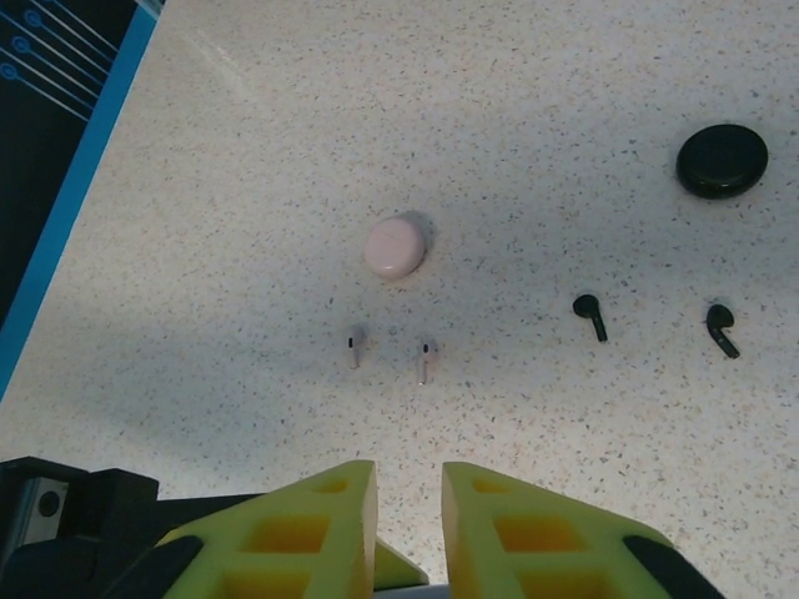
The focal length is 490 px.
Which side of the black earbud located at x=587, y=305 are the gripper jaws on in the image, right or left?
Left.

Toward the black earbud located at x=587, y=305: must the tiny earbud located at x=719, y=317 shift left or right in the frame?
Left.

